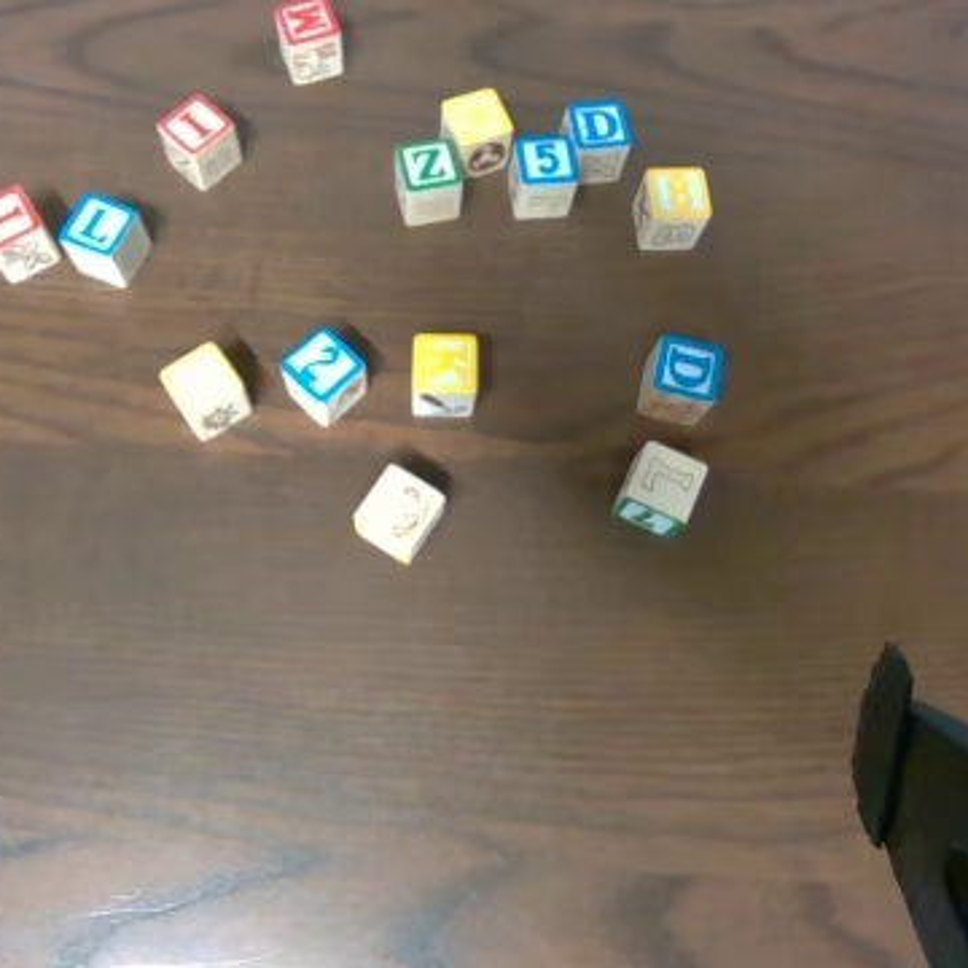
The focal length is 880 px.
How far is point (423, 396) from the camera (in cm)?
41.3
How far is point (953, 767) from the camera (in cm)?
8.0
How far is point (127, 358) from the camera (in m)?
0.443
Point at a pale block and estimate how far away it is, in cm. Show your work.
Pixel: (401, 506)
Edges: (377, 546), (421, 479)
Apparent span = sqrt((421 - 377)**2 + (546 - 479)**2) = 80 px
Actual span ~ 3.6 cm
Depth = focal length * actual span / apparent span = 880 * 3.6 / 80 = 39.6 cm
